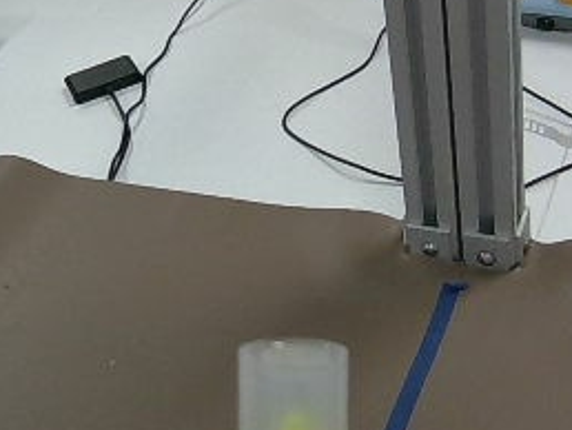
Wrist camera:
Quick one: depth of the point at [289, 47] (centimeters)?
~105.0 centimeters
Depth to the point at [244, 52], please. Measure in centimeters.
~105.6 centimeters
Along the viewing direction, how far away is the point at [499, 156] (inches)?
~21.6 inches
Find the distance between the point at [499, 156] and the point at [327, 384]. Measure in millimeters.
~414 millimeters
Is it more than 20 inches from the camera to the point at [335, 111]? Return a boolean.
True
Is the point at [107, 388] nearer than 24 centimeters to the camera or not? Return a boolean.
False
